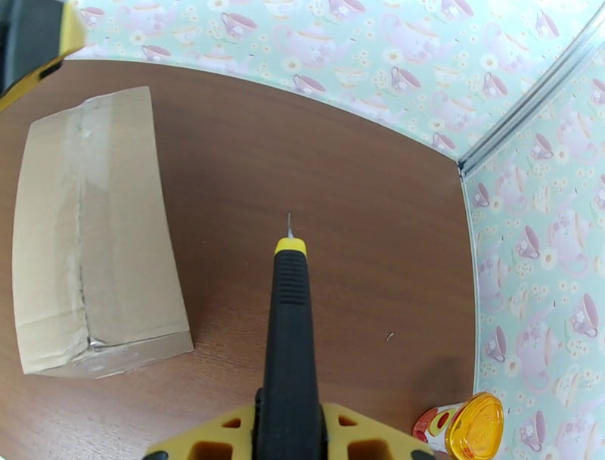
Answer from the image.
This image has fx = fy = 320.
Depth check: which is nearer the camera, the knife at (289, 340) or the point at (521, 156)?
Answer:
The knife at (289, 340)
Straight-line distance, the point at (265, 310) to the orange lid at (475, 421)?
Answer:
28.6 cm
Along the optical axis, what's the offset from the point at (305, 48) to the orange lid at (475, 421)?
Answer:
-21.1 cm
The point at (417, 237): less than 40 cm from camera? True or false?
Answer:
False
